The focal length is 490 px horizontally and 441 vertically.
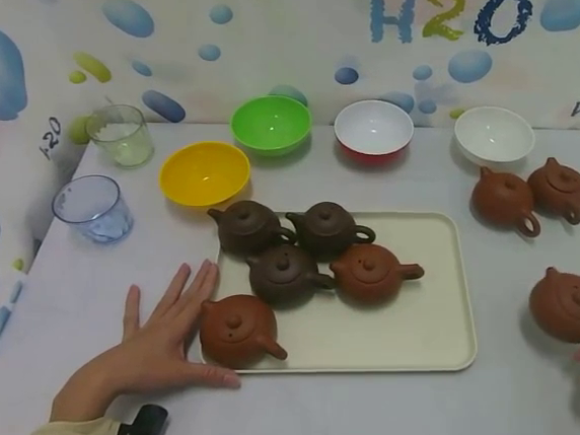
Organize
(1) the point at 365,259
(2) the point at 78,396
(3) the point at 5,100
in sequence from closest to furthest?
(2) the point at 78,396 → (1) the point at 365,259 → (3) the point at 5,100

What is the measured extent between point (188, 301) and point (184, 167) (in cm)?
19.3

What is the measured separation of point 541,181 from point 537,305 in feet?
0.661

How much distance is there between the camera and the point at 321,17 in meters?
0.572

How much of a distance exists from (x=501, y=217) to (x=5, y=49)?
2.179 ft

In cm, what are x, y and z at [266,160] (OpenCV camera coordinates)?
(-3.3, -9.4, 72.5)

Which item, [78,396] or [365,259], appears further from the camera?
[365,259]

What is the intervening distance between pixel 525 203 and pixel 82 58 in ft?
2.044

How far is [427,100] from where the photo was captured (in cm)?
68.7

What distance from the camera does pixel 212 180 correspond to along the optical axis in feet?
2.154

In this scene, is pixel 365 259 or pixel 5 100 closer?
pixel 365 259

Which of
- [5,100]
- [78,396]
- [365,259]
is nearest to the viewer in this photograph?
[78,396]

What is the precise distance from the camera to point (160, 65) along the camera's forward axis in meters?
0.658

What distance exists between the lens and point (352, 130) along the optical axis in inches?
25.79

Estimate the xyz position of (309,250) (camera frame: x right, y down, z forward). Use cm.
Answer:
(2.4, 4.2, 58.6)

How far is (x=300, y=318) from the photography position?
58.4 centimetres

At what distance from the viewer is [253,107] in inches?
27.01

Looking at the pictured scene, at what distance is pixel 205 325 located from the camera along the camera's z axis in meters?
0.542

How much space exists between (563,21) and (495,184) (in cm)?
24.2

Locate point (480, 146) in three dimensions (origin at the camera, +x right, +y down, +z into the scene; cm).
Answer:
(27.1, -11.1, 65.3)

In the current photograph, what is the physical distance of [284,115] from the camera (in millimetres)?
691

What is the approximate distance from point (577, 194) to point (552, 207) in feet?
0.130
